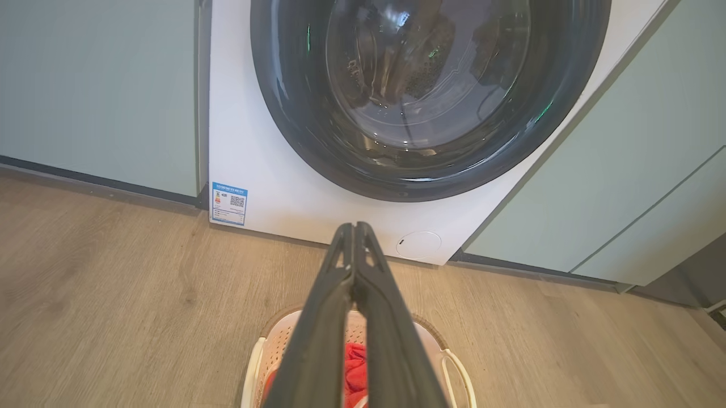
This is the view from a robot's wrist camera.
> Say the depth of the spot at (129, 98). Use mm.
414 mm
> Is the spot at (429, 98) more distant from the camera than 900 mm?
no
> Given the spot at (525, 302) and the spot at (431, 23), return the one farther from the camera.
the spot at (525, 302)
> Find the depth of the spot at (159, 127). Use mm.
447 mm
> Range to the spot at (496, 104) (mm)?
438 mm
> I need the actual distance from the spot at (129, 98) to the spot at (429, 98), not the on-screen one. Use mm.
472 mm
